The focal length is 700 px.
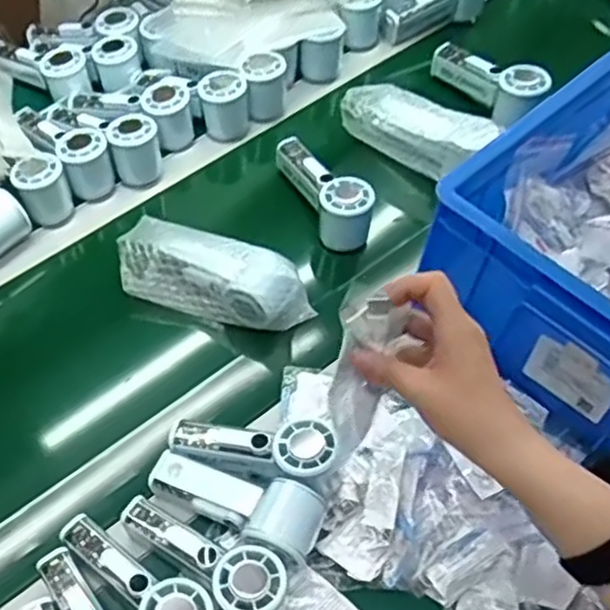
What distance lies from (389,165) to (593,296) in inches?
16.42

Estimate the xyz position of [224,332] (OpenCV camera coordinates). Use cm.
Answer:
(-8.9, 3.1, 75.4)

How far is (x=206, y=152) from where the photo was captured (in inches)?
34.49

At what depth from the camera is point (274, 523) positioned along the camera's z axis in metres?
0.54

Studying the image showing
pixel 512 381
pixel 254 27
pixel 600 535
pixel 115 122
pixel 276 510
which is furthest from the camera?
pixel 254 27

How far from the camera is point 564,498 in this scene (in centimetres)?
41.9

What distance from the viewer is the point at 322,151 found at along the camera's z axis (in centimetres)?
106.5

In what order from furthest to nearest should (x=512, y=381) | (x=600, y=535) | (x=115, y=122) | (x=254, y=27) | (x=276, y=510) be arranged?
(x=254, y=27), (x=115, y=122), (x=512, y=381), (x=276, y=510), (x=600, y=535)

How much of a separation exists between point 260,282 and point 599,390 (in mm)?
316

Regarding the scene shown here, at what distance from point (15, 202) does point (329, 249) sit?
1.132 feet

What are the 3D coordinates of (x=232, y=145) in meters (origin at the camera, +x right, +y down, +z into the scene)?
(-0.093, -0.192, 0.889)

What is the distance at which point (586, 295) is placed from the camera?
1.878 ft

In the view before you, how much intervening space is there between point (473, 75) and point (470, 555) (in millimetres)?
607

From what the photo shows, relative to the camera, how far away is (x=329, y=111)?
1031 mm

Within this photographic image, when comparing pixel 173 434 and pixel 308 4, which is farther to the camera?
pixel 308 4

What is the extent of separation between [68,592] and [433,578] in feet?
0.99

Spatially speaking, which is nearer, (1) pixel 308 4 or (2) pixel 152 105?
(2) pixel 152 105

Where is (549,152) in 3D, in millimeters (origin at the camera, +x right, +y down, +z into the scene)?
(225, -137, 718)

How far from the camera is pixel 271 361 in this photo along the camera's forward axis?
2.535 feet

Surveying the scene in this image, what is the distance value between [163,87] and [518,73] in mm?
413

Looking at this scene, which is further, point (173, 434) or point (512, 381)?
point (512, 381)

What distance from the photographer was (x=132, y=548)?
57.4 centimetres

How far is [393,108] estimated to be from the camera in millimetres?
862
